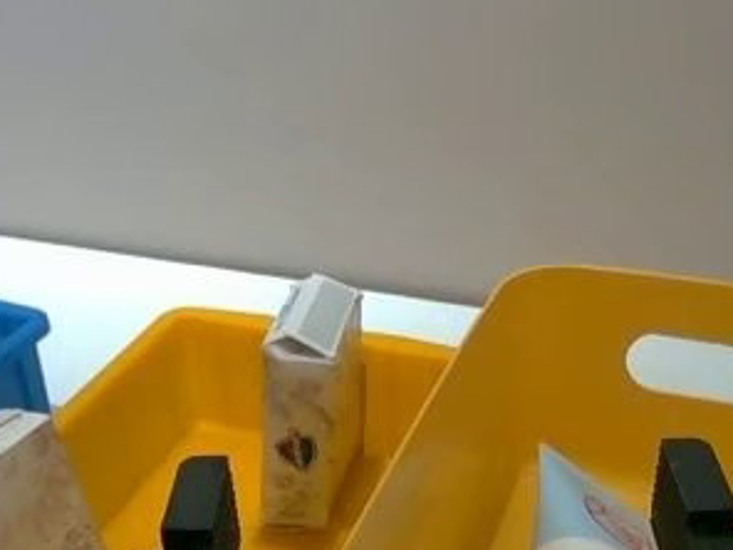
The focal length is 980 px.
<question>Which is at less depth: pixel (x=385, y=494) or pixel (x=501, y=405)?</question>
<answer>pixel (x=385, y=494)</answer>
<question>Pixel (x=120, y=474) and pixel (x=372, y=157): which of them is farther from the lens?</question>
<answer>pixel (x=372, y=157)</answer>
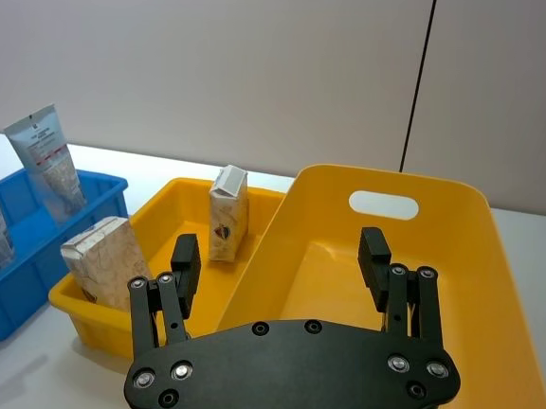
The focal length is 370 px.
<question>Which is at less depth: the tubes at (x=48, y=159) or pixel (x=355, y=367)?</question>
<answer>pixel (x=355, y=367)</answer>
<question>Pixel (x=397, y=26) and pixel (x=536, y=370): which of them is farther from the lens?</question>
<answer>pixel (x=397, y=26)</answer>
